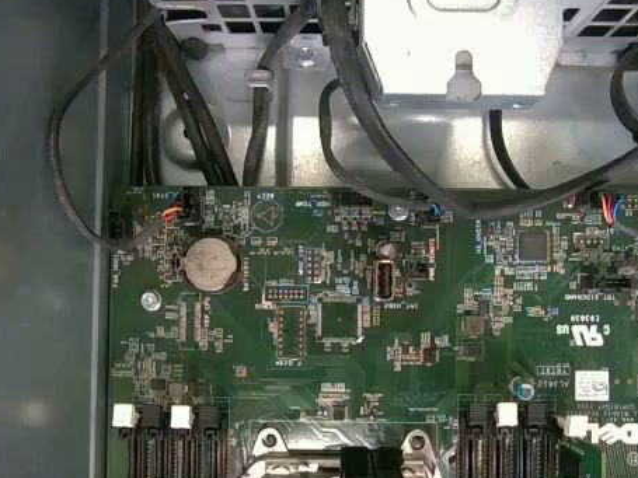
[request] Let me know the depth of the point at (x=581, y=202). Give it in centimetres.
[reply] 20.9 cm
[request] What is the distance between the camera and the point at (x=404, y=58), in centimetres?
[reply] 13.4 cm
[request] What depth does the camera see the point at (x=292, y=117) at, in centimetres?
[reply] 23.2 cm
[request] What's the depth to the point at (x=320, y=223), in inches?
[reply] 8.4 in
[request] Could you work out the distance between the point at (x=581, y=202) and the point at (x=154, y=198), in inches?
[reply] 6.5 in
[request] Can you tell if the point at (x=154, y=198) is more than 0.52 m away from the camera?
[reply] Nope
